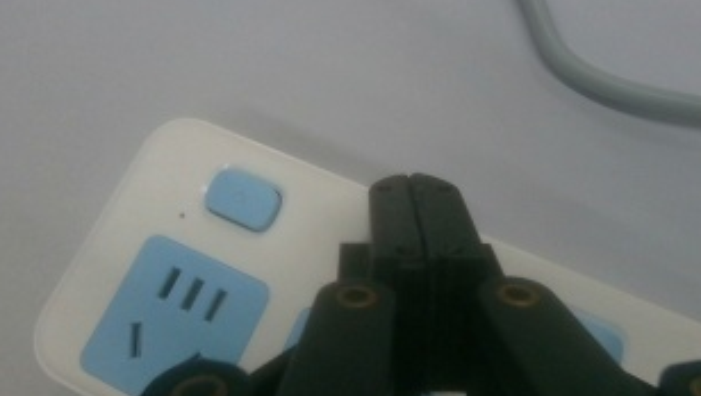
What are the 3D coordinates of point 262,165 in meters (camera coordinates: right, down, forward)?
(-0.022, -0.008, 0.125)

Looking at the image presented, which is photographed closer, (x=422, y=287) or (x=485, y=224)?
(x=422, y=287)

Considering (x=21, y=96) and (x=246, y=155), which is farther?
(x=21, y=96)

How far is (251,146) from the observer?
0.127 meters

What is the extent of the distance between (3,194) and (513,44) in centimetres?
17.2

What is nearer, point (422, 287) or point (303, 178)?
point (422, 287)

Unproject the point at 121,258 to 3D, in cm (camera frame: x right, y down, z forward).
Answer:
(-5.5, 1.4, 12.1)

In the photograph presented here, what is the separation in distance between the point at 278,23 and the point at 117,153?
6.9 cm

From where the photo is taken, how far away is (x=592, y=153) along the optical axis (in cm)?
15.1

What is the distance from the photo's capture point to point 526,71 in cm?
16.0

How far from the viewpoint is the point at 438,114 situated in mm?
158

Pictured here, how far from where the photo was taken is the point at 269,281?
0.117 m

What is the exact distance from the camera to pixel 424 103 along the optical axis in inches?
6.26

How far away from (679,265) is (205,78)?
0.158 m

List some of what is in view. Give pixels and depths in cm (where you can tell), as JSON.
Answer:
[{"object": "blue socket", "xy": [174, 319], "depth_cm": 11.6}, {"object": "power strip", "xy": [226, 285], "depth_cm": 11.7}, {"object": "grey cable", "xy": [613, 89]}]

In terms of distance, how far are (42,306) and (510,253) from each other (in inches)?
5.28

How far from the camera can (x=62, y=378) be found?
0.114 meters

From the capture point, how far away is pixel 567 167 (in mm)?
150
